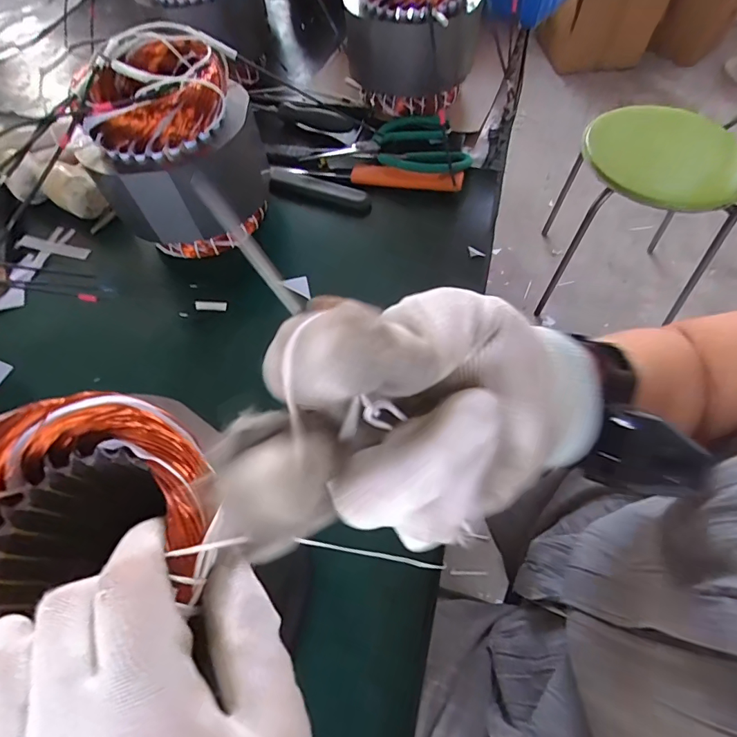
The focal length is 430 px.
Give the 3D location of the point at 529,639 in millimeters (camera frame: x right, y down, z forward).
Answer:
(147, 248, 396)

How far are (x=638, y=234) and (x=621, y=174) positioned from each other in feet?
1.855

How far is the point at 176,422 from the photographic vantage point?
0.193 metres

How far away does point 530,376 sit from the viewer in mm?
146

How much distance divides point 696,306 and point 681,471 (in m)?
1.598

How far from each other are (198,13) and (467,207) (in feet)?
1.413

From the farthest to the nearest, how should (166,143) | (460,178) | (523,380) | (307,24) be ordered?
(307,24)
(460,178)
(166,143)
(523,380)

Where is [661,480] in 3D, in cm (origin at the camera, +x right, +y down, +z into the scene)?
(11.7, 4.5, 17.3)

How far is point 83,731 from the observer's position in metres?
0.120

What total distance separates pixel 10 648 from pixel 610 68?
2.716 m

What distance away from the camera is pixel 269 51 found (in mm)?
667

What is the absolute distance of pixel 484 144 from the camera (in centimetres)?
52.1

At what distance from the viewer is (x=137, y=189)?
35.1 cm

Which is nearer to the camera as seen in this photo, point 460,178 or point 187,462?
point 187,462

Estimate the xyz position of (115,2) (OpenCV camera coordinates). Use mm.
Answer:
(-443, -642, 757)

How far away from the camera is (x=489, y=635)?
429 millimetres

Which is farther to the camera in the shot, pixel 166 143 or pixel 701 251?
pixel 701 251

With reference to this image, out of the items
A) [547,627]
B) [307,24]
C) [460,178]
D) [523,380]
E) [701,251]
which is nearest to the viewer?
[523,380]

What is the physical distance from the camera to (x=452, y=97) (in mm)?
538

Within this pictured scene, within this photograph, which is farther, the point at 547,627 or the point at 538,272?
the point at 538,272

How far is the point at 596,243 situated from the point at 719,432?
4.703 feet

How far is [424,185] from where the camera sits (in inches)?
17.64

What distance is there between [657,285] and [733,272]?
263mm
